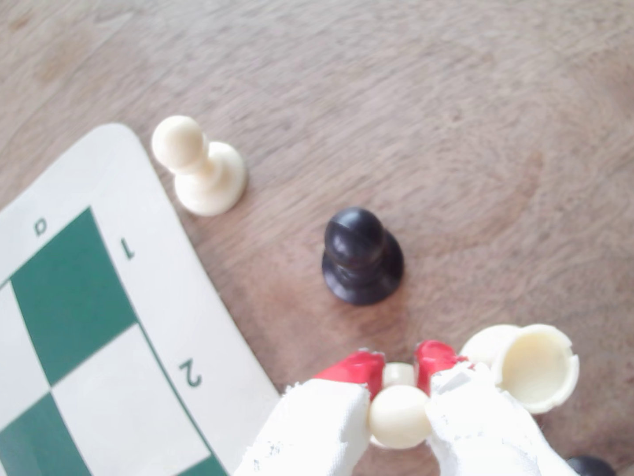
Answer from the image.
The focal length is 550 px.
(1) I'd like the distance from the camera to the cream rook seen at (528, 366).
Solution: Its depth is about 3.7 inches.
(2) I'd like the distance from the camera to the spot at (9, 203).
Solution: Its depth is about 5.9 inches.
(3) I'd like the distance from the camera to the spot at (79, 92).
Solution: Its depth is about 6.1 inches.
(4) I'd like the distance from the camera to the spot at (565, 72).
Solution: Its depth is about 5.3 inches.
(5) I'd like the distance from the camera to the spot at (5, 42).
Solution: Its depth is about 6.8 inches.
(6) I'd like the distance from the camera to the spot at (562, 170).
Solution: Its depth is about 5.0 inches.
